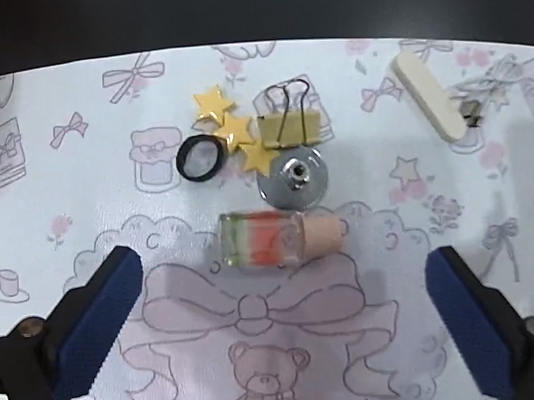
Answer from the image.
Let's figure out how wide the small bottle seen at x=274, y=237 is. Use cm. Format: JSON
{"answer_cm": 2.8}
How long is the small bottle seen at x=274, y=237 physically (cm)? Format: JSON
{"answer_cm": 6.2}
How far away does the small bottle seen at x=274, y=237 sit from the point where this was shot (cm)? Format: JSON
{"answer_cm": 17.9}
